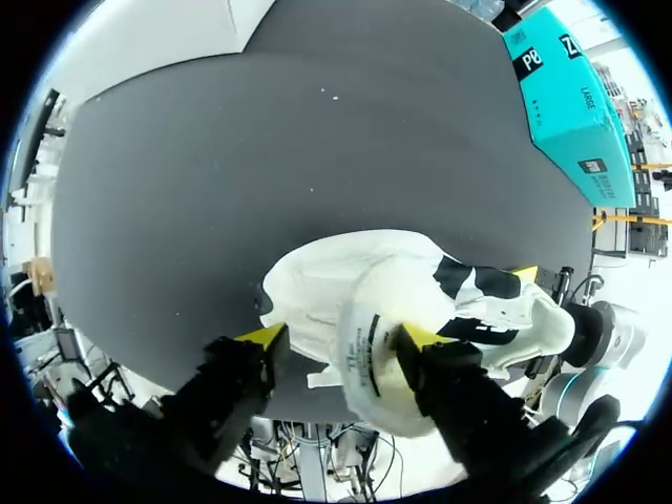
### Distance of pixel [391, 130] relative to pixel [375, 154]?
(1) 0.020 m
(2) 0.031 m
(2)

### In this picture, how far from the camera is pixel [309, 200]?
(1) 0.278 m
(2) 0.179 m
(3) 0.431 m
(2)

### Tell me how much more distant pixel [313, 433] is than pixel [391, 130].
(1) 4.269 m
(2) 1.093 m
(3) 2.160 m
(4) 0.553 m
(4)

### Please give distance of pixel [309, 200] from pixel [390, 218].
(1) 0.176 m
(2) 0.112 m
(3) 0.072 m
(3)

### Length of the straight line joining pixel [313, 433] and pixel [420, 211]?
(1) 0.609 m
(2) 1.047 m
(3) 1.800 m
(2)

